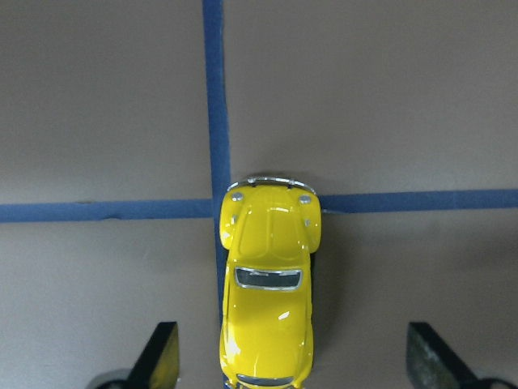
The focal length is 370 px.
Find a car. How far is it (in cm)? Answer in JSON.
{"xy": [266, 309], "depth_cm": 15.7}
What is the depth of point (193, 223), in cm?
19.7
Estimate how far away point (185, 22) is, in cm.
18.3
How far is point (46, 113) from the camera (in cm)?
19.3
